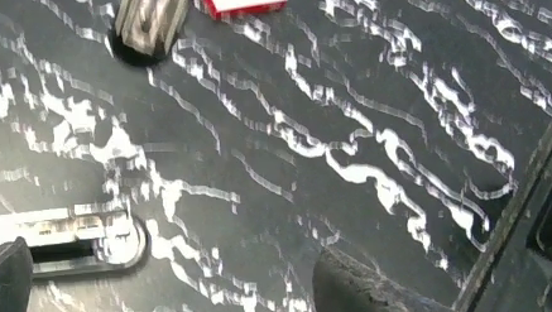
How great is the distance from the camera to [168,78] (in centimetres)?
39.6

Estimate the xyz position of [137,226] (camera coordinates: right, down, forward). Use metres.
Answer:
(-0.085, 0.043, 0.323)

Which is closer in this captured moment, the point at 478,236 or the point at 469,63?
the point at 478,236

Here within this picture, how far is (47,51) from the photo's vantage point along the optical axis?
0.368m

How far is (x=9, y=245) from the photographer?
0.421 ft

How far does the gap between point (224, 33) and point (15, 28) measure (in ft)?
0.521

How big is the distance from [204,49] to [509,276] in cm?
27.8

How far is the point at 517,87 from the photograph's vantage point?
0.535m

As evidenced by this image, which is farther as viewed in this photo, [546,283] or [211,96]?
[546,283]

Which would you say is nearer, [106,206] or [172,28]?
[172,28]

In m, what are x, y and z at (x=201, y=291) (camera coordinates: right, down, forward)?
(-0.045, 0.082, 0.326)

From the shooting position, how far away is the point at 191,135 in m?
0.379

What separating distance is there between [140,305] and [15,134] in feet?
0.444

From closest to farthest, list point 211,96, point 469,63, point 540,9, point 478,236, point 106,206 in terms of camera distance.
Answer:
point 106,206, point 211,96, point 478,236, point 469,63, point 540,9

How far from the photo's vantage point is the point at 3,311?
118 mm

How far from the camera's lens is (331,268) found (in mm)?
137

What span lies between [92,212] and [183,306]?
0.255ft

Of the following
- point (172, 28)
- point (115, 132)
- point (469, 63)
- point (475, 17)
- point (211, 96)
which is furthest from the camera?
point (475, 17)

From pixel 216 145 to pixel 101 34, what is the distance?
0.120 metres

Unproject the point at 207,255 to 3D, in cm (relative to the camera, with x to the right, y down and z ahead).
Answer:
(-4.3, 6.3, 33.9)

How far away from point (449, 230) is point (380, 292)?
0.332m

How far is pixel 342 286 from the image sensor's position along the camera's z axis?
0.420 ft

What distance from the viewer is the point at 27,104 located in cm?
34.2
